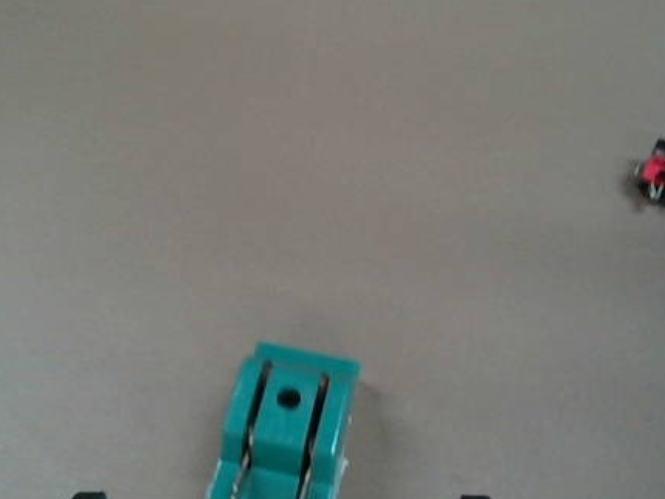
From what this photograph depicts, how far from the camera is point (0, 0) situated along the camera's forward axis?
0.397m

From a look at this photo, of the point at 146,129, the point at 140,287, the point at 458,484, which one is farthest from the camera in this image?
the point at 146,129

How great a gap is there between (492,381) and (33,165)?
0.263 m

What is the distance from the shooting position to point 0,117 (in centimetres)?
34.4

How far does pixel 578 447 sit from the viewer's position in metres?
0.251

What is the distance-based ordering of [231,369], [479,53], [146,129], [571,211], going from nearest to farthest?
1. [231,369]
2. [571,211]
3. [146,129]
4. [479,53]

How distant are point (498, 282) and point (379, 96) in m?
0.134

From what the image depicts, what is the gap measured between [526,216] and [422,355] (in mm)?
98

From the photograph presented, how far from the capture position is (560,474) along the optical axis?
0.244 m

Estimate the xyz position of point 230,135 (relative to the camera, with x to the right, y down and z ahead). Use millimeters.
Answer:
(-57, -63, 339)

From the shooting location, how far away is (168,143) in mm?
336

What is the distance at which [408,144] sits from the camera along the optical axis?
338 millimetres

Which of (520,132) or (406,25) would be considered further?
(406,25)

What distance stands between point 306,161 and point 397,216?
59 mm

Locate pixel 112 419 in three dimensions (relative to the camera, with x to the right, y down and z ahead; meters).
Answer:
(-0.096, 0.074, 0.253)

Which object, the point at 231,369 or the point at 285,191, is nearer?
the point at 231,369

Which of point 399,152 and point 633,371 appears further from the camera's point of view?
point 399,152

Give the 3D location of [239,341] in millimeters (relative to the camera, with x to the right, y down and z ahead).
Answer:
(-43, 43, 273)

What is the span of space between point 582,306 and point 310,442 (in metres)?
0.155

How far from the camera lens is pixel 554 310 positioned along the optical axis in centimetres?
28.5

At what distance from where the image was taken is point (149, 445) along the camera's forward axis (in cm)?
24.7

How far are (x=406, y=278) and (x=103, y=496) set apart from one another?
0.601 ft

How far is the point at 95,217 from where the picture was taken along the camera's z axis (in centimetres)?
30.9
